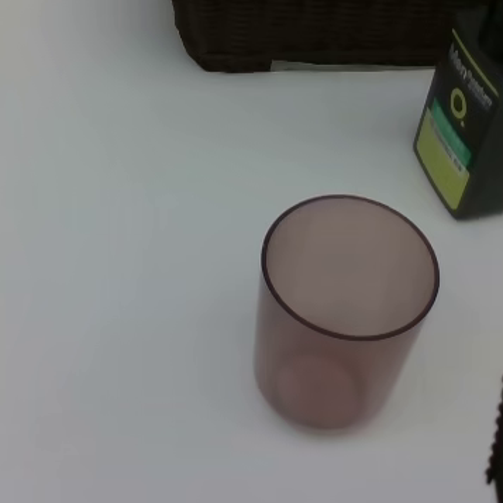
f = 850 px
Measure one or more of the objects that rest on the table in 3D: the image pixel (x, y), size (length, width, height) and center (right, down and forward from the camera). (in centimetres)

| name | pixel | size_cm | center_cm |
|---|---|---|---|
| pink translucent cup | [350, 283] | [6.8, 6.5, 9.0] | [3.4, 3.1, 37.1] |

